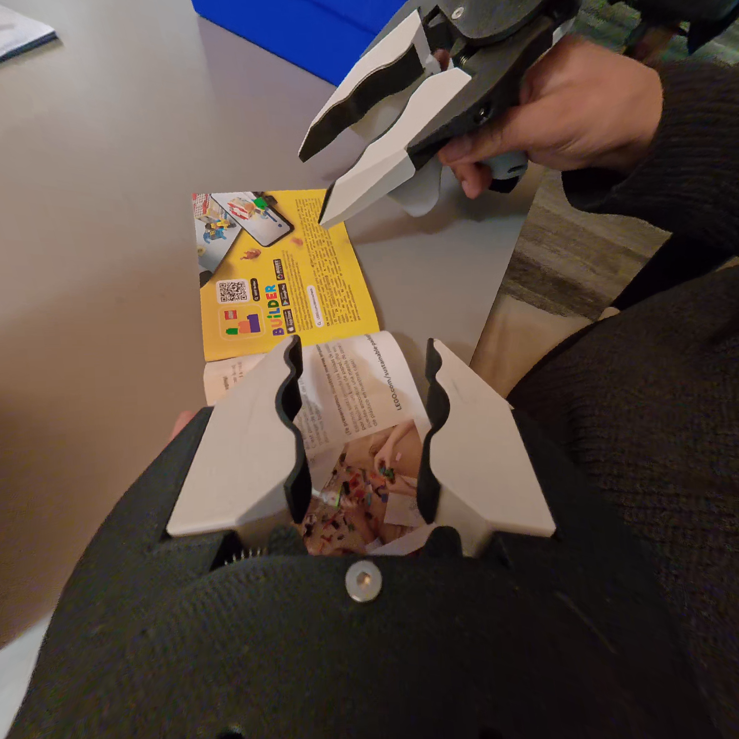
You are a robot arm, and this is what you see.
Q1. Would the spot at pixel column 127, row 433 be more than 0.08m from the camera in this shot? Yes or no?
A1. yes

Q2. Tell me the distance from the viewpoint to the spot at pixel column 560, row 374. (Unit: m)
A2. 0.21m

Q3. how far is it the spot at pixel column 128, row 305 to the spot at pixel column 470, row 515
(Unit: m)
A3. 0.21m

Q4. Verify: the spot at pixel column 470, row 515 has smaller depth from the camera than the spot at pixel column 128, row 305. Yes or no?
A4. yes

